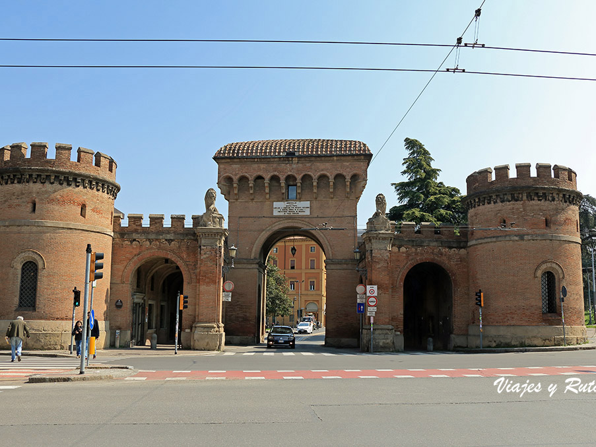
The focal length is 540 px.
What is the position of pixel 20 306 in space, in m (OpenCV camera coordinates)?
(-12.80, 3.84, 25.08)

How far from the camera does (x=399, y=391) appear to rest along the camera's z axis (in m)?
12.1

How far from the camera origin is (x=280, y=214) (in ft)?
115

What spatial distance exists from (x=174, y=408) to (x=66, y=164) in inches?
764

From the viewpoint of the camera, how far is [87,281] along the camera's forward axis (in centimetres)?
1540

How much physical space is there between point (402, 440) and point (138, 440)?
3.56 m

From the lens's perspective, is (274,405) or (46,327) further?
(46,327)

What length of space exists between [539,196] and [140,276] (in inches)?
898

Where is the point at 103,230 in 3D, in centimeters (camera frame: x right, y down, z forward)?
(-998, 34, 2777)

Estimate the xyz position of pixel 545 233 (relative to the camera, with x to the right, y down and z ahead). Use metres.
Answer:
(12.76, 0.51, 27.57)

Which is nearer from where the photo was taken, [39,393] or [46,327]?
[39,393]

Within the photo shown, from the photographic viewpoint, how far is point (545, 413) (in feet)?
30.1

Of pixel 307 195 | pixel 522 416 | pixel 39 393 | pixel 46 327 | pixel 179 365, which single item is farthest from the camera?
pixel 307 195

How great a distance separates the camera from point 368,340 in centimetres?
2813

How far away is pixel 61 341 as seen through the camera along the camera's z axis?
81.4ft

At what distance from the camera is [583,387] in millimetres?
12283

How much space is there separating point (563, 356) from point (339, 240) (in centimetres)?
1561

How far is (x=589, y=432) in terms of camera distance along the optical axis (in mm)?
7740

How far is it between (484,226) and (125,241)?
19.6 meters

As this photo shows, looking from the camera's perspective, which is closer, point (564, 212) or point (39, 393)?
point (39, 393)

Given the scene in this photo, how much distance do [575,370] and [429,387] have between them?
247 inches

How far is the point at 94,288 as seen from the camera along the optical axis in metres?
26.7

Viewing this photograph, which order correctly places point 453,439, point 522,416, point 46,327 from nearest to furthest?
1. point 453,439
2. point 522,416
3. point 46,327
